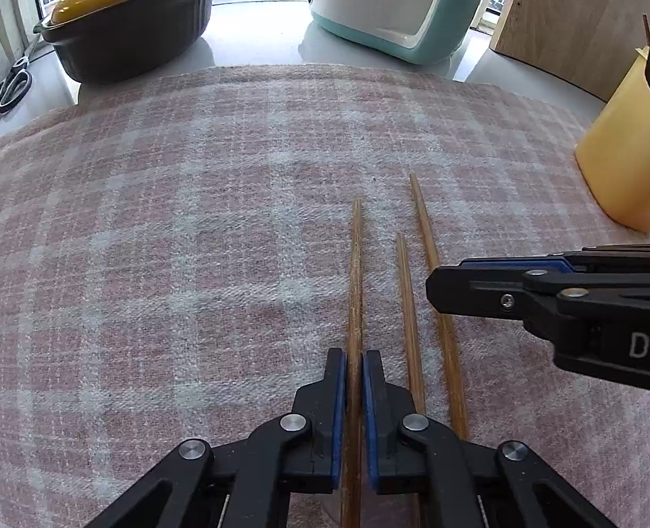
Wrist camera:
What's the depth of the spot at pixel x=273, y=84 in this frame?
20.5 cm

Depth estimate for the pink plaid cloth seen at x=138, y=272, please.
13.3 cm

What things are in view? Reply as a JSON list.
["wooden sticks", "cloth", "black gripper jaws", "yellow holder", "dark pot", "scissors", "wooden board", "white and teal object"]

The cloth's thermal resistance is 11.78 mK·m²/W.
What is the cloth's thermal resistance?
The cloth's thermal resistance is 11.78 mK·m²/W.

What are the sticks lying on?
A plaid cloth

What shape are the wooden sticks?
They are long, thin and straight, tapering towards one end.

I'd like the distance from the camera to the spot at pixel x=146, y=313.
12.5 cm

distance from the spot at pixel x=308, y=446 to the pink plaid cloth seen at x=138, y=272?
11.1 cm

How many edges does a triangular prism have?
A triangular prism has nine edges.

